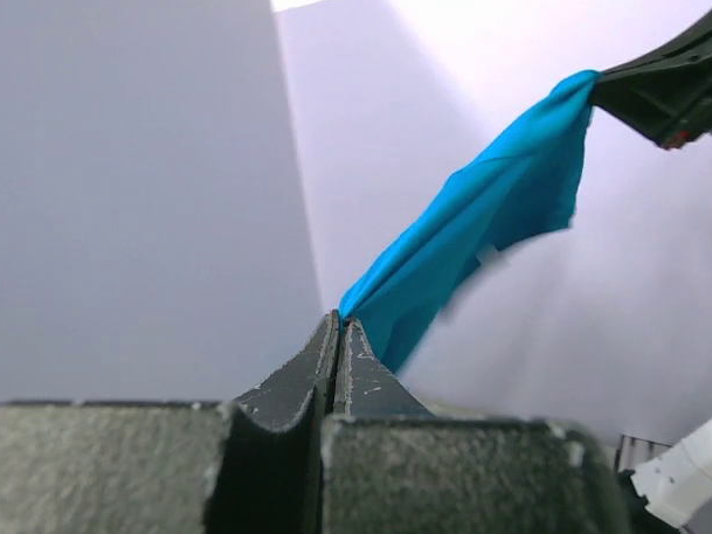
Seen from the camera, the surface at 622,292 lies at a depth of 31.3in.
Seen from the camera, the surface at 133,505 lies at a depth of 1.2in.
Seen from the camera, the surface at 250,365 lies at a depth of 40.1in.
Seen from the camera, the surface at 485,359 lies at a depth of 39.1in.
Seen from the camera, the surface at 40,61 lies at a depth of 24.4in.
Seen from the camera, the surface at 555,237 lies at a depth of 32.6in.
